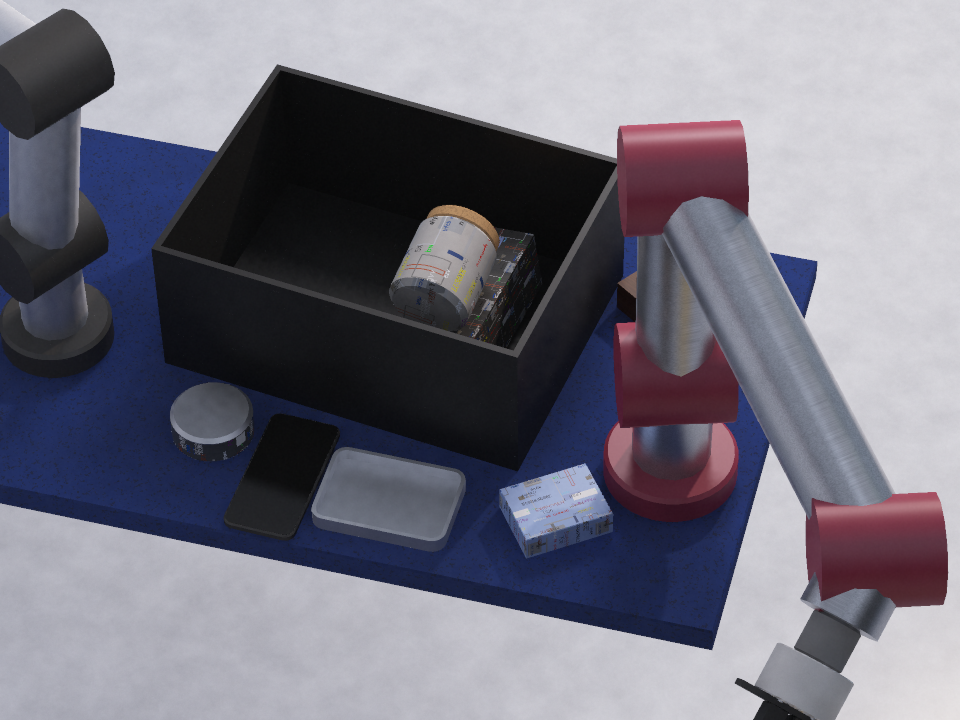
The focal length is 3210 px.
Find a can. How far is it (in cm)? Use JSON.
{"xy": [212, 422], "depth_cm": 326.9}
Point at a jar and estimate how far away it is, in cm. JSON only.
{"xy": [445, 268], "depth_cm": 323.5}
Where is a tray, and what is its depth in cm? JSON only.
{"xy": [389, 499], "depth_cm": 323.9}
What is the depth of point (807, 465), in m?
2.881
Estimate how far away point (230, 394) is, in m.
3.295
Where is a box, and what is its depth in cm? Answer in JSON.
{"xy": [556, 510], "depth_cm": 319.3}
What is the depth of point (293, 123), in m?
3.482
